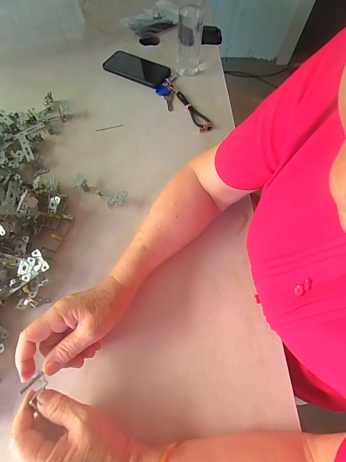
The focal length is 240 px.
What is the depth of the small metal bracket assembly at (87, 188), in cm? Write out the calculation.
Edge pixels: (73, 181), (123, 201)
Physical size across the line of sight ~ 10.1 cm
Apparent size = sqrt((123 - 73)**2 + (201 - 181)**2) = 54 px
Depth = focal length * physical size / apparent size = 240 * 10.1 / 54 = 44.9 cm
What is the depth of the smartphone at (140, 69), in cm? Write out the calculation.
Edge pixels: (107, 59), (165, 80)
Physical size across the line of sight ~ 15.6 cm
Apparent size = sqrt((165 - 107)**2 + (80 - 59)**2) = 62 px
Depth = focal length * physical size / apparent size = 240 * 15.6 / 62 = 60.4 cm
